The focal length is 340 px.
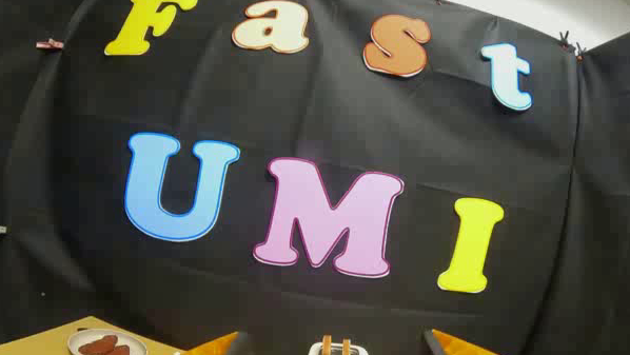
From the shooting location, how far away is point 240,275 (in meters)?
0.823

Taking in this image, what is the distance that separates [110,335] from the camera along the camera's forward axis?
0.701 m

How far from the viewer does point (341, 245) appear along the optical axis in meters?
0.845

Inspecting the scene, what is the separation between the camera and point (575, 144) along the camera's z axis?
3.045 ft

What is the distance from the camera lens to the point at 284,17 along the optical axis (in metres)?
0.969

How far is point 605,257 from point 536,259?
0.235 m

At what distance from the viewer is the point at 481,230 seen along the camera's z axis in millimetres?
862

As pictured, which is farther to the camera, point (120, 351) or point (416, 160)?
point (416, 160)

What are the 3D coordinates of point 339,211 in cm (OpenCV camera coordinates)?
(6.1, 9.6, 85.0)

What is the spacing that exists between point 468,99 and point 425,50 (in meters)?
0.220

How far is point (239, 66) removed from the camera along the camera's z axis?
93.4 centimetres

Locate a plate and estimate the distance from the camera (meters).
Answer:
(109,350), 0.622 meters

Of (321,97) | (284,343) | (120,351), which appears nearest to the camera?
(120,351)

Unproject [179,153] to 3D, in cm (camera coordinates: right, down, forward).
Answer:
(-36.6, -7.8, 88.5)

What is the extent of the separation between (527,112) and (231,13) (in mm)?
1008

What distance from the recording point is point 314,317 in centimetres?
80.5

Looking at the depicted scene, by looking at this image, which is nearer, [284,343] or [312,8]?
[284,343]

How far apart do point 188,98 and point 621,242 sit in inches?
53.31
